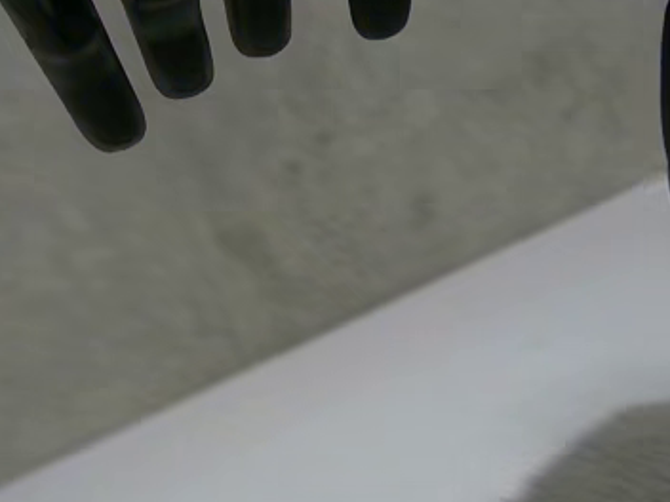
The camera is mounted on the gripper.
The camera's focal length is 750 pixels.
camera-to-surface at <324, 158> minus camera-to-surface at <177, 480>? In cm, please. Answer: 21.8
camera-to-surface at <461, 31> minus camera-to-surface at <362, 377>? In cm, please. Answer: 20.6
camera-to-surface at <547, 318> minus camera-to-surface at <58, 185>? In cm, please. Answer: -9.4
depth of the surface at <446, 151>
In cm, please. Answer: 74.5
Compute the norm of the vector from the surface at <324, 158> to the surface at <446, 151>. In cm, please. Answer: 13.0
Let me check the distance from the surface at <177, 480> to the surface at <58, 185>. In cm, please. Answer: 26.7
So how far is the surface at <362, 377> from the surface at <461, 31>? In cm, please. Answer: 38.6
